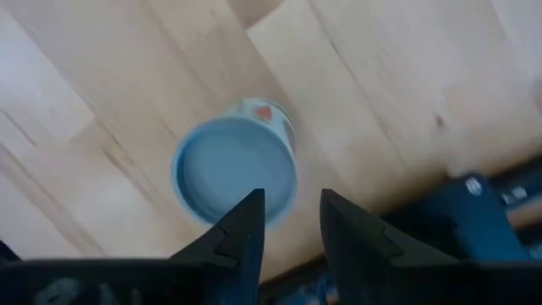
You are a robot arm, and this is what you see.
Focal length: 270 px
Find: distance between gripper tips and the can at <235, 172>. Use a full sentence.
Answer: The can at <235, 172> sits 0.040m from the gripper's fingertips.
